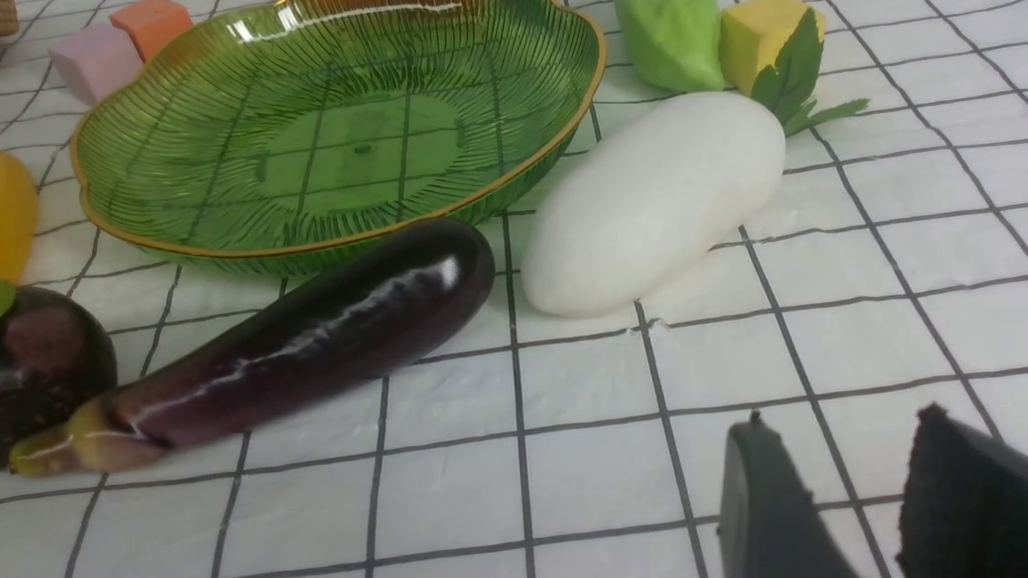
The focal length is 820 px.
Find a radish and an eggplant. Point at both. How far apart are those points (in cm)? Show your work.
Radish: pixel (649, 205), depth ≈ 29.5 cm
Eggplant: pixel (304, 341), depth ≈ 27.8 cm
Offset in the image plane ≈ 12.8 cm
Depth offset = 29.5 - 27.8 = 1.7 cm
Distance = sqrt(offset in the image plane^2 + depth offset^2) = sqrt(12.8^2 + 1.7^2) = 12.9 cm
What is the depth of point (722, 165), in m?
0.307
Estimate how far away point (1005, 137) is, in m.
0.349
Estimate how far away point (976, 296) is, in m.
0.286
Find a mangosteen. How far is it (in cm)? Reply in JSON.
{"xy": [11, 379], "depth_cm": 26.7}
